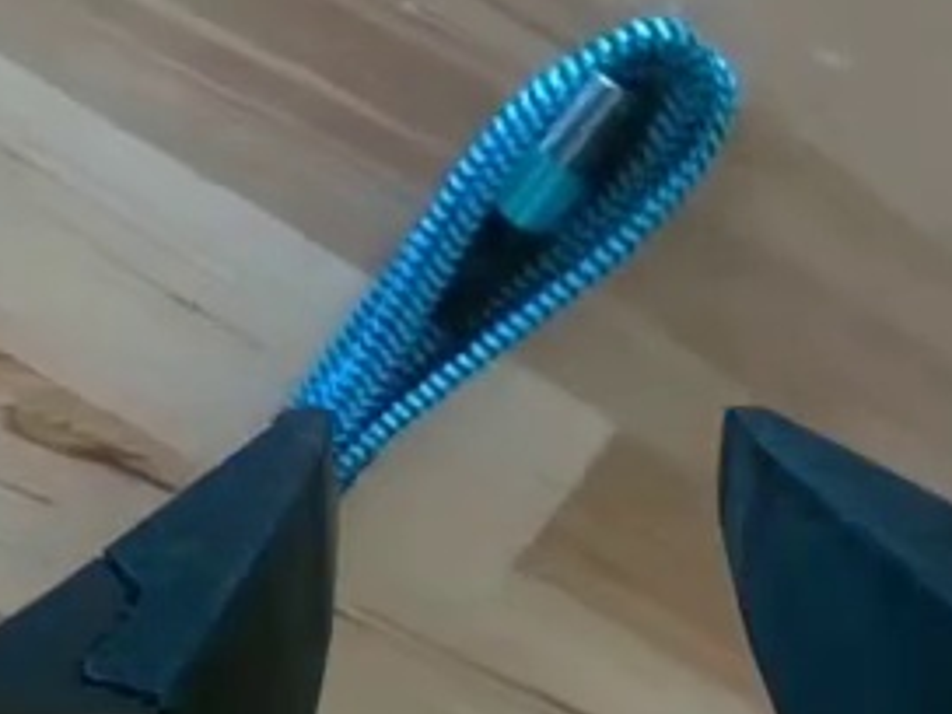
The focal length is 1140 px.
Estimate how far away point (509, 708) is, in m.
0.20
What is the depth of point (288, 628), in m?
0.08
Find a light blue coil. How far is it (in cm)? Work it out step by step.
Location: (397, 362)
Endpoints: (444, 182), (566, 303)
Apparent size = √((566 - 444)² + (303 - 182)²) = 172 px
Physical size ≈ 2.5 cm
Distance = focal length × physical size / apparent size = 1140 × 2.5 / 172 = 16.6 cm
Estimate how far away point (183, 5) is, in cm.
16.6
